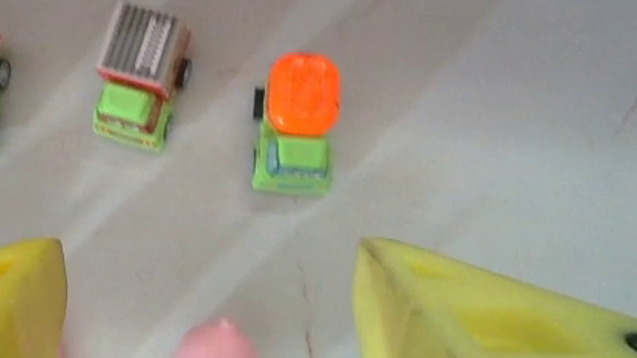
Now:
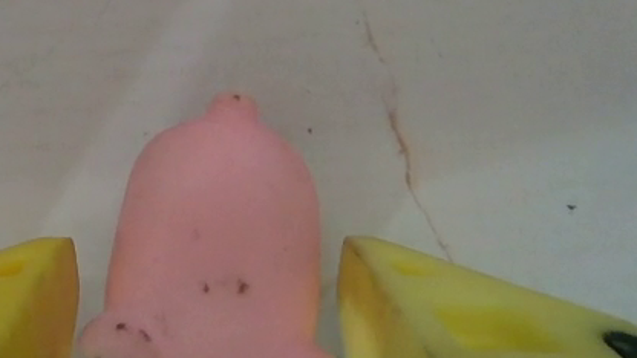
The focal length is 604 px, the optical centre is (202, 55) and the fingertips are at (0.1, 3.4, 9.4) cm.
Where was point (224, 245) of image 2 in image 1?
out of view
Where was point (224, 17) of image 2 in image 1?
[235, 268]
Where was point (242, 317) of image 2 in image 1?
out of view
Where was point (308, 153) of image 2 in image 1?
[260, 349]
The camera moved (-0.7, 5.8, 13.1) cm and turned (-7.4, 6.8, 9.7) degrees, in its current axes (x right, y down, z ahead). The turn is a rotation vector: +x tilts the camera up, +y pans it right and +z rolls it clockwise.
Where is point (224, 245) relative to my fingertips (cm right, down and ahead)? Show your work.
Match in image 1: out of view, so can't triangulate
Depth: about 7.9 cm
Right of the camera = (x - centre x) * depth / focal length = (224 - 202) * 7.9 / 604 = 0.3 cm
Down from the camera = (y - centre y) * depth / focal length = (245 - 55) * 7.9 / 604 = 2.5 cm
From the fingertips = (right, down, depth) - fingertips = (0.3, 2.5, 7.9) - (0.1, 3.4, 9.4) = (0.2, -0.9, -1.5) cm
Between the fingers? maybe
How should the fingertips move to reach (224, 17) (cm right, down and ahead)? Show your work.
Match in image 1: (235, 268)
Lens distortion: small
With the camera's turn undone = (235, 268) rotated by (7.4, -6.8, -9.7) degrees = (191, 181)
Parallax in y = 181 - 17 = 164 px
Pixels from centre = 181 - 55 = 126 px
Depth = (focal length * move down - pixels from centre * move ahead) / parallax = (604 * 5.8 - 126 * 13.1) / 164 = (3503.2 - 1650.6) / 164 = 1852.6 / 164 = 11.3 cm
Right of the camera = (x - centre x) * depth / focal length = (224 - 202) * 11.3 / 604 = 0.4 cm
Down from the camera = (y - centre y) * depth / focal length = (17 - 55) * 11.3 / 604 = -0.7 cm
From the fingertips = (right, down, depth) - fingertips = (0.4, -0.7, 11.3) - (0.1, 3.4, 9.4) = (0.3, -4.1, 1.9) cm
Between the fingers? no
